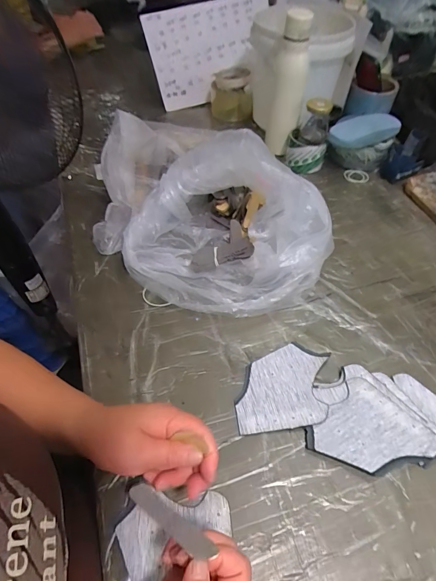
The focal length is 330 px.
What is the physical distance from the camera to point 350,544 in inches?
12.45

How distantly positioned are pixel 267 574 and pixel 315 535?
0.192ft

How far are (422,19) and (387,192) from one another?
24.22 inches

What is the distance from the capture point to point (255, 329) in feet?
1.556

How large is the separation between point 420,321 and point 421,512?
25.1 cm

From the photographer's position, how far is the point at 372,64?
68.5 cm

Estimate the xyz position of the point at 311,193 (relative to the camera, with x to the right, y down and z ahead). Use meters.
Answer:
(0.136, -0.140, 0.487)

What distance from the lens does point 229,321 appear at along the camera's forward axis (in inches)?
18.98

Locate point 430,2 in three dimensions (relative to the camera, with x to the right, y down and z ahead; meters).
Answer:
(0.559, -0.757, 0.893)

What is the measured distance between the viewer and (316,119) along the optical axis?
68.9cm

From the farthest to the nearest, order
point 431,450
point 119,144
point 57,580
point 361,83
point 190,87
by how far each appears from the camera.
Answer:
point 190,87, point 361,83, point 119,144, point 431,450, point 57,580

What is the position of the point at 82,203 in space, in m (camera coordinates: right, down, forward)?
(-0.249, -0.159, 0.629)

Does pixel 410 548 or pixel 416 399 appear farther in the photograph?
pixel 416 399

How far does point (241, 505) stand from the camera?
33.7cm

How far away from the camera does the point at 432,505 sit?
1.101 feet

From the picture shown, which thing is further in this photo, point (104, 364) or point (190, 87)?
point (190, 87)

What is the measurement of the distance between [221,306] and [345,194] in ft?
1.281

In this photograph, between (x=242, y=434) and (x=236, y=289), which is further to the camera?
(x=236, y=289)

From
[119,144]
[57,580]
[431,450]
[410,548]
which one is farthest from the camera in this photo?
[119,144]

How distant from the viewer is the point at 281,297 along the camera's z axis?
1.560ft

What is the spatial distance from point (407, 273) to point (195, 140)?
17.35 inches

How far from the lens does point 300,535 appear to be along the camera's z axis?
320 millimetres

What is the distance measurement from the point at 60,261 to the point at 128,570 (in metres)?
0.599
